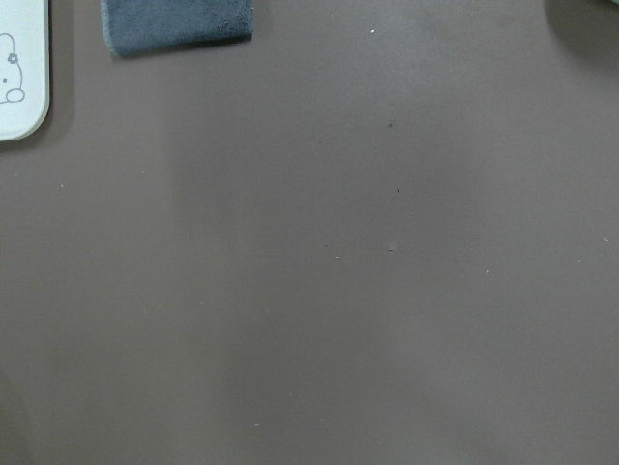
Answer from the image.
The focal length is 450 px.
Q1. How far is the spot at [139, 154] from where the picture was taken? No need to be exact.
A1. Approximately 0.37 meters.

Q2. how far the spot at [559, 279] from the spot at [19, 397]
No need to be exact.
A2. Approximately 0.44 meters.

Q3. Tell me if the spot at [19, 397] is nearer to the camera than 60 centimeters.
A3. Yes.

